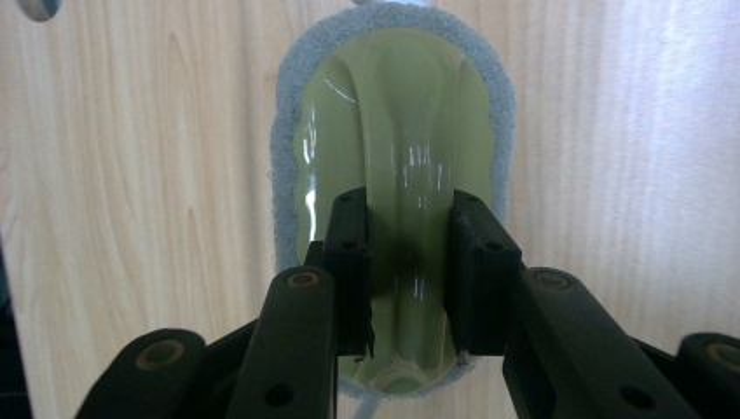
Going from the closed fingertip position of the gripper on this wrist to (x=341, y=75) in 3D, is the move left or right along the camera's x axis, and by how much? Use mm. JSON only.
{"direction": "left", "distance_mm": 17}

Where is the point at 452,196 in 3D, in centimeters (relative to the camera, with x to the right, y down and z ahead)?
(2.1, -0.3, 9.7)

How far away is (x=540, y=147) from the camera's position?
0.522 feet

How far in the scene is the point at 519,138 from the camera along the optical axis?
16.1cm

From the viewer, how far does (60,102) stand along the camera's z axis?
0.240 meters

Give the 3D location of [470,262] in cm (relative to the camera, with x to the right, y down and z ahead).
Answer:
(2.1, 1.1, 7.9)

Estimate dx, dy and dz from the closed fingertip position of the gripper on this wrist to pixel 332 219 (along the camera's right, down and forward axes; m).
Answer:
(-0.018, -0.005, -0.024)

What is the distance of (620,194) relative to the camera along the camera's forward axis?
153 millimetres

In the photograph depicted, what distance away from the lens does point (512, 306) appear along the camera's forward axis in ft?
0.249

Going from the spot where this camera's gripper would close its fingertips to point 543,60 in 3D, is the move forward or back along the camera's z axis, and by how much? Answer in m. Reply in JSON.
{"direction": "forward", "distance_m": 0.039}

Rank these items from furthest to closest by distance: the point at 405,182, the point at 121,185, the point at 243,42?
the point at 121,185 → the point at 243,42 → the point at 405,182

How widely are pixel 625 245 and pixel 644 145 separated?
41mm

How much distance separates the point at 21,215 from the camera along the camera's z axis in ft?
0.892

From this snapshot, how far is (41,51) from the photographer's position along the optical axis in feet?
0.776

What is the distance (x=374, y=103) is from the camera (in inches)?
3.69

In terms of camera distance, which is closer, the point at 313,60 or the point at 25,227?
the point at 313,60

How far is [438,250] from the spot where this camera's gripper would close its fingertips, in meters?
0.021

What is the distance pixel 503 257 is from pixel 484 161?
0.052 metres

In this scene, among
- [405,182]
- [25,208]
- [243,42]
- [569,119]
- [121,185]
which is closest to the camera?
[405,182]

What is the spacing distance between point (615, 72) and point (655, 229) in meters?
0.064

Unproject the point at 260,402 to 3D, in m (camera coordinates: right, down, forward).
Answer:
(-0.014, 0.024, 0.048)

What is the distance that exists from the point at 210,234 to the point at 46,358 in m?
0.203

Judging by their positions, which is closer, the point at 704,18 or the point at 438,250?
the point at 438,250

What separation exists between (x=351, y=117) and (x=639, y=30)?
120 mm

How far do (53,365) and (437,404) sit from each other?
0.299m

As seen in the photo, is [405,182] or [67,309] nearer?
[405,182]

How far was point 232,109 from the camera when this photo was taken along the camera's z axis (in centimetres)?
20.1
